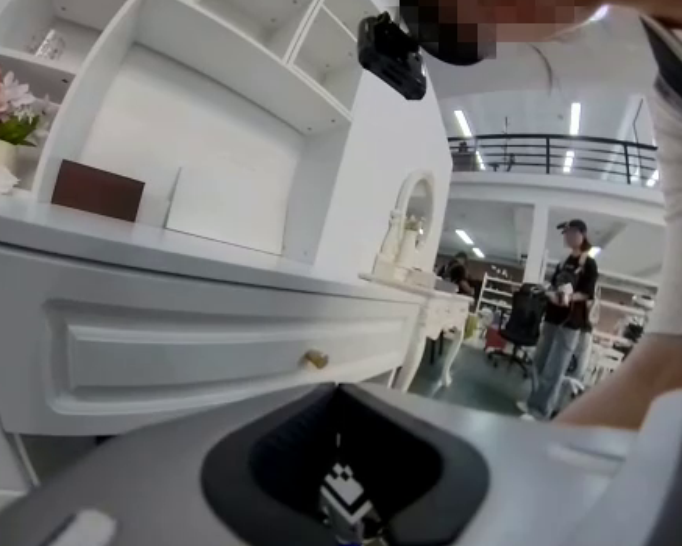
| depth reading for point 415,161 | 154 centimeters |
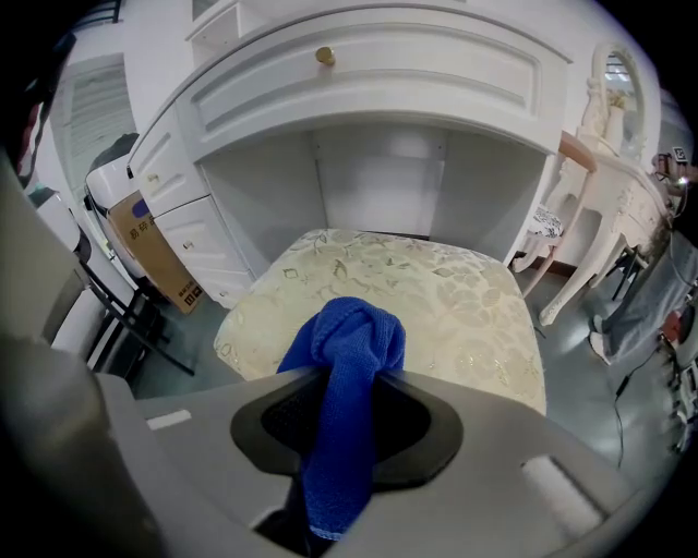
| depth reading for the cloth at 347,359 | 9 centimeters |
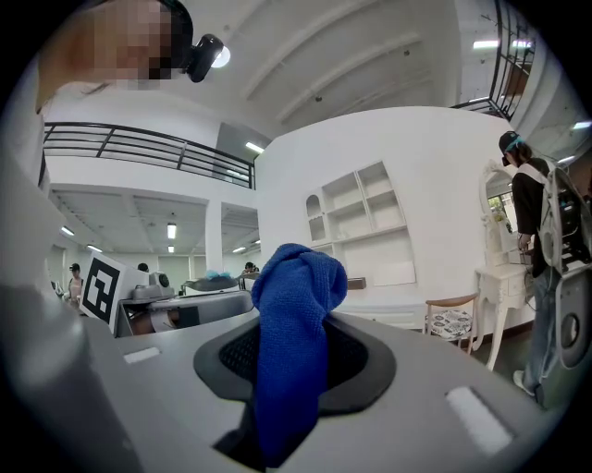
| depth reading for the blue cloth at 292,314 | 8 centimeters |
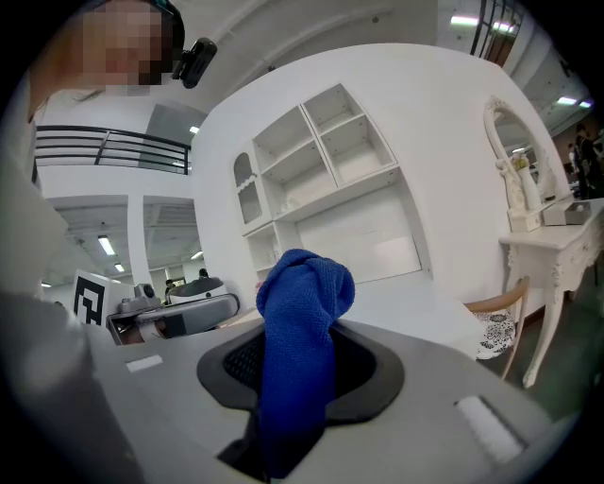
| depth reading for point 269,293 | 10 centimeters |
